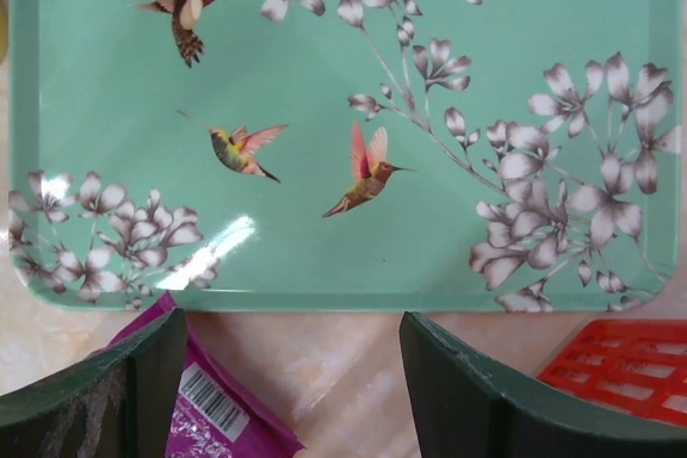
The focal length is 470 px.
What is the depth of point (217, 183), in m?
0.32
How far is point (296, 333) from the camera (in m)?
0.33
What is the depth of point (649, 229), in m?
0.33
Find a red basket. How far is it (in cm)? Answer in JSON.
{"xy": [621, 365], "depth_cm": 26.9}
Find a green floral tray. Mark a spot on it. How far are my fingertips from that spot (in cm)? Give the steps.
Where the fingertips would meet: at (293, 322), depth ≈ 14.9 cm
Green floral tray: at (457, 144), depth ≈ 32.3 cm
Forward = object depth − fingertip depth = 32.3 − 14.9 = 17.4 cm
Right of the fingertips ≈ 10.9 cm
Down from the fingertips ≈ -9.9 cm
Total distance = √(forward² + right² + down²) = √(17.4² + 10.9² + (-9.9)²) = 22.8 cm
